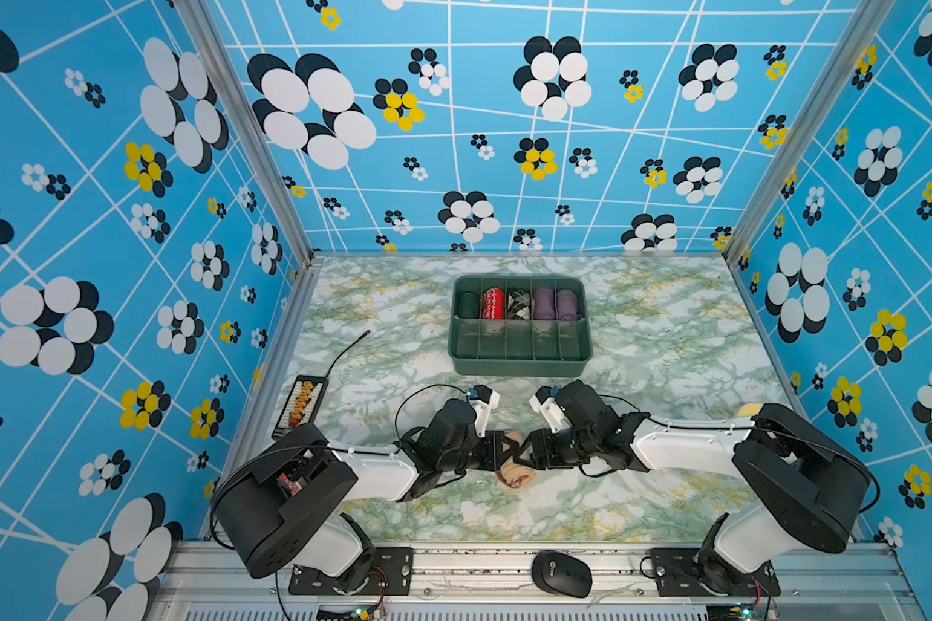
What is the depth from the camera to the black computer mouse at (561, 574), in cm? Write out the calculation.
Actual span: about 10.0 cm
Edge pixels: (531, 574), (591, 574)
Span in the image = 591 - 531 = 60 px
Focal length: about 450 px
Distance = focal length * actual span / span in the image = 450 * 10.0 / 60 = 75.0 cm
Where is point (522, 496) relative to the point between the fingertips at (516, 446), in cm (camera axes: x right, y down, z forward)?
1.1, 8.3, -2.7
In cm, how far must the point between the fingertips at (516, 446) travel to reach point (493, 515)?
12.7
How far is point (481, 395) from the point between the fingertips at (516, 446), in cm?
13.5
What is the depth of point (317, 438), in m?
0.495
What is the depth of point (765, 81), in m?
0.896
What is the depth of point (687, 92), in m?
0.926
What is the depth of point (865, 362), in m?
0.814
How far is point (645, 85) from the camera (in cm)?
91.5
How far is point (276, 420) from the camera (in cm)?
91.3
